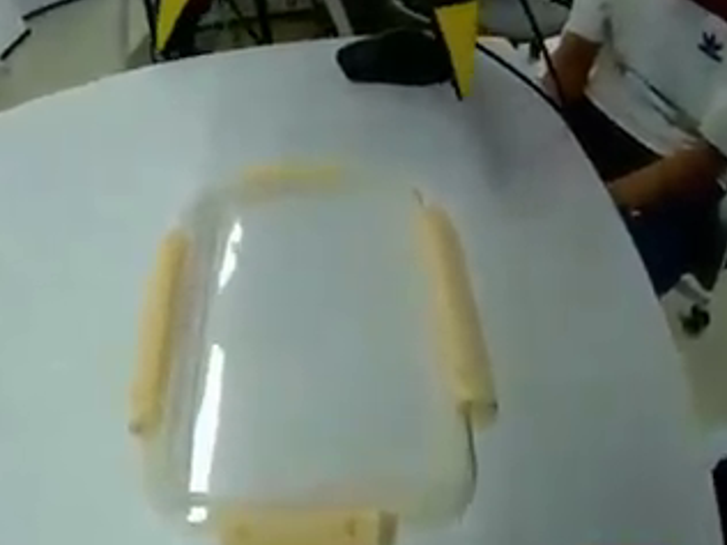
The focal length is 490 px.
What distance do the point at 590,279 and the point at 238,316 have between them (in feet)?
0.629

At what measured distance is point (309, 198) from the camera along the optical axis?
293 millimetres

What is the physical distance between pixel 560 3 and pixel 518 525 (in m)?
1.787

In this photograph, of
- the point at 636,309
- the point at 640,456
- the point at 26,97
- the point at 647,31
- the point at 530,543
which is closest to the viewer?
the point at 530,543

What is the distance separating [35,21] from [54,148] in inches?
185.55

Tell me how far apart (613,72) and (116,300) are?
85.9cm

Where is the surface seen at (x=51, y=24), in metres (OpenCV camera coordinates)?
(-2.539, -2.286, 3.157)

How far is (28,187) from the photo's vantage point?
331 mm

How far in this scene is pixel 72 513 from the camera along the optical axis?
0.171 m

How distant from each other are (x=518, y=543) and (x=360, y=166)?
23.7cm

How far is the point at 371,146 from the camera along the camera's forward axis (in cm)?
32.6

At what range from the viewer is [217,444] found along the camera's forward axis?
7.68 inches

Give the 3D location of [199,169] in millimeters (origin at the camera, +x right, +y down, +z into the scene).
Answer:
(-112, -75, 320)

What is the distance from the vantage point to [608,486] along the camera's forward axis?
0.589 ft

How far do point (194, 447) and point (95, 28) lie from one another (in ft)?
11.990

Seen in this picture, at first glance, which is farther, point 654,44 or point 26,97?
point 26,97

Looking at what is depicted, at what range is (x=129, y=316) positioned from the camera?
242 millimetres

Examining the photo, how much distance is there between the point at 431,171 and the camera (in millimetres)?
308

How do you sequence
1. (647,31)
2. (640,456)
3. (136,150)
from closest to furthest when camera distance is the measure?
(640,456)
(136,150)
(647,31)

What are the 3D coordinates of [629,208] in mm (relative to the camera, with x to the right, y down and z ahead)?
(402, -108, 651)

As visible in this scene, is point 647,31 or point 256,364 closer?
point 256,364

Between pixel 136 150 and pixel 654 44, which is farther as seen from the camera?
pixel 654 44

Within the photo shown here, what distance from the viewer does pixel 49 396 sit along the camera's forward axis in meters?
0.210
